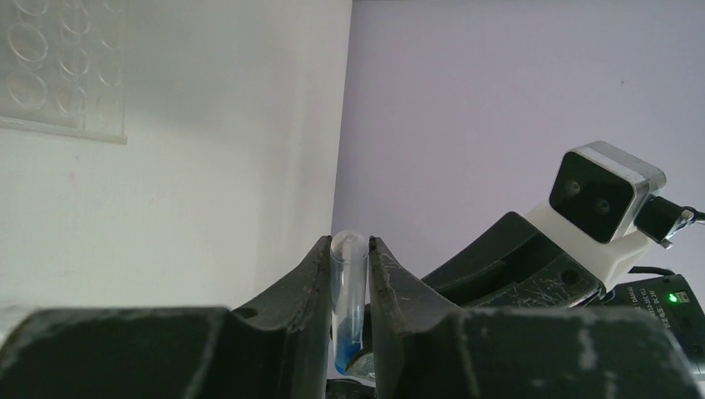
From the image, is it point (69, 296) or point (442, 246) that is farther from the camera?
point (442, 246)

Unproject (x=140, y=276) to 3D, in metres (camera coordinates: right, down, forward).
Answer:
(-0.154, 0.055, 0.256)

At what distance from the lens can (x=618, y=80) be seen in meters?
0.694

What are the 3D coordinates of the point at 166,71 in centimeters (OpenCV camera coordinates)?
(-13.8, -9.6, 26.1)

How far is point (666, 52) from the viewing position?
0.676 meters

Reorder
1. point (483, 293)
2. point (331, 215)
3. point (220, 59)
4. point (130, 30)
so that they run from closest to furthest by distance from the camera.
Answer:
point (483, 293) < point (130, 30) < point (220, 59) < point (331, 215)

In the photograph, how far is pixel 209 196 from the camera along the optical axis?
1.082 ft

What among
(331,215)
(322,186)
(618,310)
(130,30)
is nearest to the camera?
(618,310)

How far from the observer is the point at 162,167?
26.7cm

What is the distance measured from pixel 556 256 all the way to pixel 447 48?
2.255 feet

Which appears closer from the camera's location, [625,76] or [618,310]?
[618,310]

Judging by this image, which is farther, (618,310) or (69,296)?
(69,296)

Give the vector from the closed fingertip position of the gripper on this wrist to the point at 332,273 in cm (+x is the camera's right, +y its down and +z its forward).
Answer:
(-0.6, 0.6, -3.0)

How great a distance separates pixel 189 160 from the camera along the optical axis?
0.297 meters

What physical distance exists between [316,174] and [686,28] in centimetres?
74.6

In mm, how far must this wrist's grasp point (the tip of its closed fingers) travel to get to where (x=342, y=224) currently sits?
667

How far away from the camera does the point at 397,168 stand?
0.789 metres

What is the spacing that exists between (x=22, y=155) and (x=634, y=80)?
0.902 m

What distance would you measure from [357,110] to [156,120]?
589 millimetres

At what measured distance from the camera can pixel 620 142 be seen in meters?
0.694

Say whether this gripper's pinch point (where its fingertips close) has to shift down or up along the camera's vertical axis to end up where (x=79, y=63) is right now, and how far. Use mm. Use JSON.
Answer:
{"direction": "up", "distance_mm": 94}

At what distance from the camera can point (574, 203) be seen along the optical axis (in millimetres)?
198

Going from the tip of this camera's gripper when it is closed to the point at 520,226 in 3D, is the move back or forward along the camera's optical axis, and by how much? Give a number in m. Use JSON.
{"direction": "forward", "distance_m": 0.050}

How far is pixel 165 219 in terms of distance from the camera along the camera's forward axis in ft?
0.903

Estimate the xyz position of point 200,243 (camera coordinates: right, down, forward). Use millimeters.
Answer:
(-139, 39, 322)

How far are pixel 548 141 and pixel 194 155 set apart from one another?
0.683 m

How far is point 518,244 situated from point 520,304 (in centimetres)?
3.5
